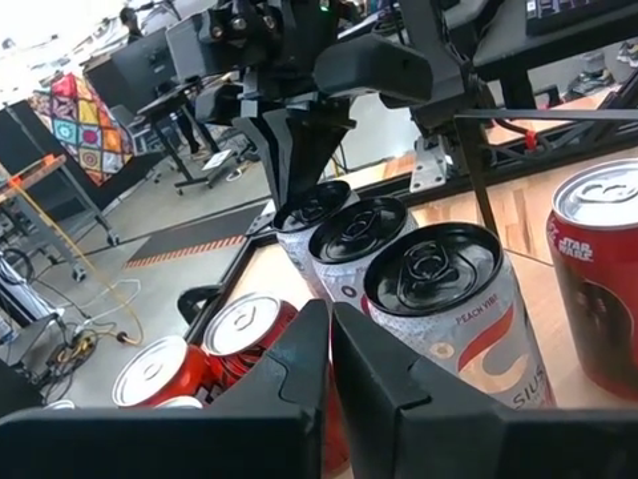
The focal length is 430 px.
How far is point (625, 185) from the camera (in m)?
0.199
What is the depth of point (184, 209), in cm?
416.7
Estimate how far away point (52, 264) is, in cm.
444.2
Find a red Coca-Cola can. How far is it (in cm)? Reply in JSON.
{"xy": [629, 218], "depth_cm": 18.3}
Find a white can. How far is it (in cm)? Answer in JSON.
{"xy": [360, 230], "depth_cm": 21.9}
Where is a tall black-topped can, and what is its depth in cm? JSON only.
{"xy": [443, 294], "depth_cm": 15.5}
